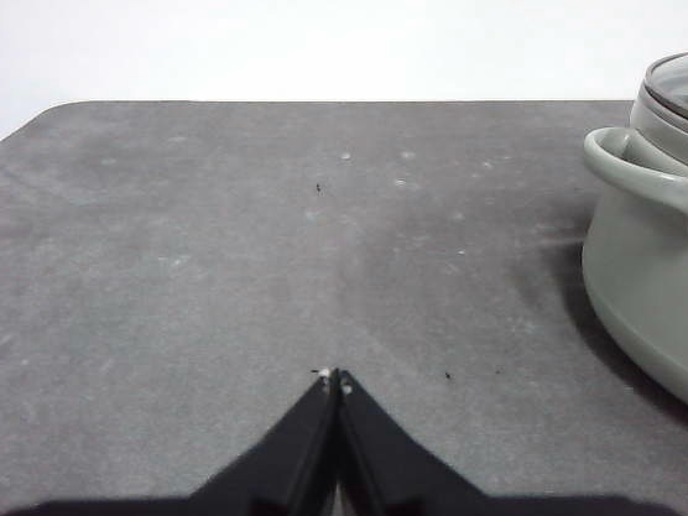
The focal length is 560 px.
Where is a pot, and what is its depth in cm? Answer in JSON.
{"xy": [661, 277], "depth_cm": 26.0}
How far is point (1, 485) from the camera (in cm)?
24.7
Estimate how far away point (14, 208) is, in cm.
47.1
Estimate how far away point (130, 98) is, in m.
0.731
